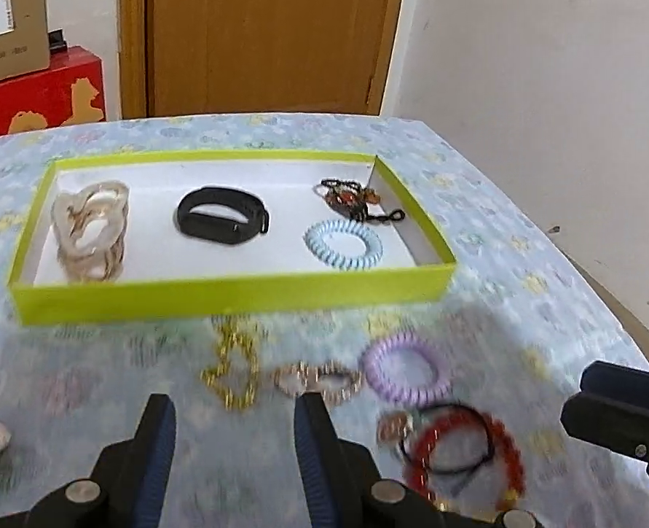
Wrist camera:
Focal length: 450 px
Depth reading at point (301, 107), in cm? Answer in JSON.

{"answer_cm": 131.4}

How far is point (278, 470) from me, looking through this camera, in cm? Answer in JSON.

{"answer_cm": 19.2}

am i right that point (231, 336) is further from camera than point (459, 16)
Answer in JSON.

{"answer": false}

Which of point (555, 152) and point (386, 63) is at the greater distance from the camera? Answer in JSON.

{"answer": "point (386, 63)"}

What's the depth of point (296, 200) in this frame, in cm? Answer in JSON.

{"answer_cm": 36.8}

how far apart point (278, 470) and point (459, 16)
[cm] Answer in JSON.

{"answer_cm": 145.1}

